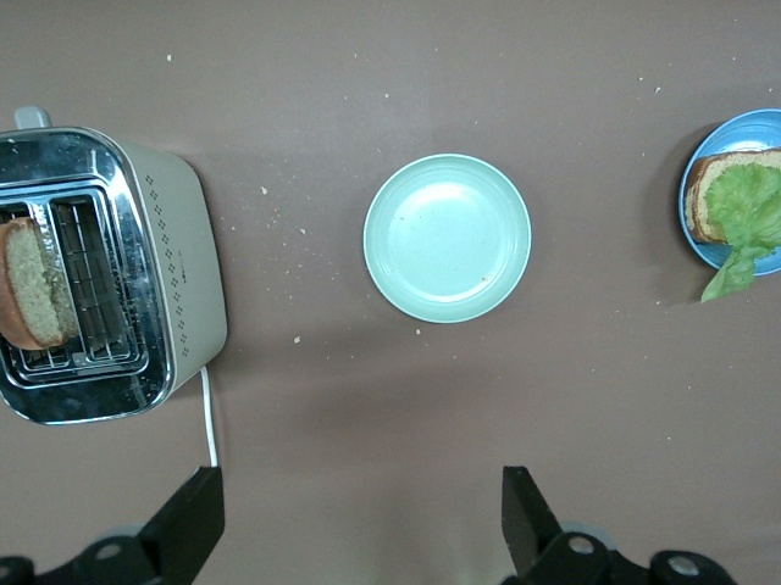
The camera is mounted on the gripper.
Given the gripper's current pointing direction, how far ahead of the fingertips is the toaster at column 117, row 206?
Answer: around 0.226 metres
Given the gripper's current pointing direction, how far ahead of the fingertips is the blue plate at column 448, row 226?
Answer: around 0.417 metres
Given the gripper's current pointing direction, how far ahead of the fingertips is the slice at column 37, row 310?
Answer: around 0.204 metres
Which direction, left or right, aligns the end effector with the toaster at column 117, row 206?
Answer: left
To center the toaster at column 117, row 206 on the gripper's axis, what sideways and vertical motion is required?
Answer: left by 0.214 metres / up by 0.117 metres
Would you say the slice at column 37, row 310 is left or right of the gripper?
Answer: left
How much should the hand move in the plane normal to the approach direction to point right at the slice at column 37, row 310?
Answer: left by 0.268 metres / up by 0.035 metres
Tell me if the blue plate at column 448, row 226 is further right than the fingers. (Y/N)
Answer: Y
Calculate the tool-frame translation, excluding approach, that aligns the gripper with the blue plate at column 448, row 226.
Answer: right by 0.075 metres / up by 0.113 metres
